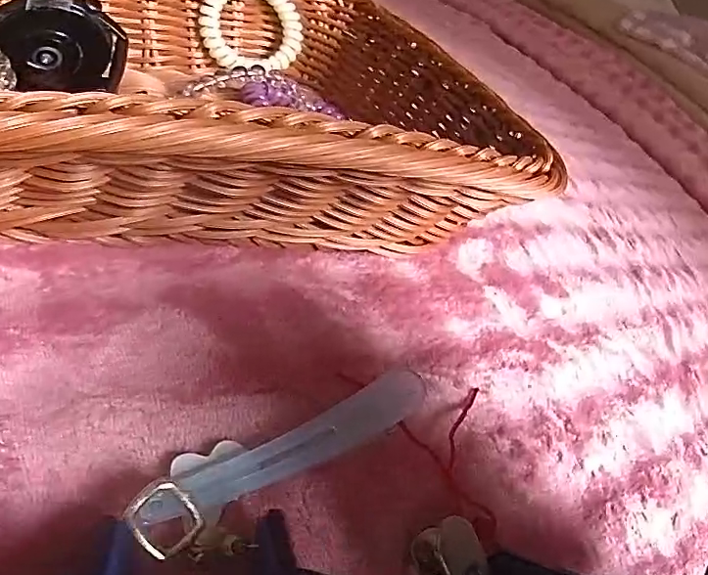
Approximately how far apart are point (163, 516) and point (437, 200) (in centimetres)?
13.1

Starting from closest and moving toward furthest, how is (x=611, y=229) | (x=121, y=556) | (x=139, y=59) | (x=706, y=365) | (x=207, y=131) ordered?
(x=121, y=556), (x=207, y=131), (x=139, y=59), (x=706, y=365), (x=611, y=229)

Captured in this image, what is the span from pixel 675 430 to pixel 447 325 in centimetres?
11.9

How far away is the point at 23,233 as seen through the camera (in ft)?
0.518

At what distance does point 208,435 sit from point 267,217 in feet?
0.262

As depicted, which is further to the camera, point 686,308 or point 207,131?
point 686,308

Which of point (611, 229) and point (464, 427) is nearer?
point (464, 427)

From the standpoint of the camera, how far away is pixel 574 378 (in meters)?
0.222

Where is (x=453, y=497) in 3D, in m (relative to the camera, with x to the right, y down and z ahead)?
(0.028, 0.054, 0.152)

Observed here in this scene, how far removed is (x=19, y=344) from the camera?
0.133 m

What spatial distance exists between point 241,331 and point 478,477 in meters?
0.078

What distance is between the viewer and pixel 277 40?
301mm

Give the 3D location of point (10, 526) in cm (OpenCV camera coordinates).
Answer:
(-6.7, 4.7, 9.9)

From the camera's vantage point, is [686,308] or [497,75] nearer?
[686,308]

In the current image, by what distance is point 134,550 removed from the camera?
10.4 cm

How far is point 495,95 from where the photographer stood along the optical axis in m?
0.242

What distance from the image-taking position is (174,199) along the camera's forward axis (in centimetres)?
16.8

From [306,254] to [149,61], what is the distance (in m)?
0.141

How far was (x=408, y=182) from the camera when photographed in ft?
0.585

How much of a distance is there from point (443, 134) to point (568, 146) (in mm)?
275

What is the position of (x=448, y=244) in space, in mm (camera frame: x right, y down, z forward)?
(41, -19, 259)

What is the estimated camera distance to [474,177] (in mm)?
175

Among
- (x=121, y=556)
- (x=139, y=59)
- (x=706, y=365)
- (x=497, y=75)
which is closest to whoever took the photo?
(x=121, y=556)
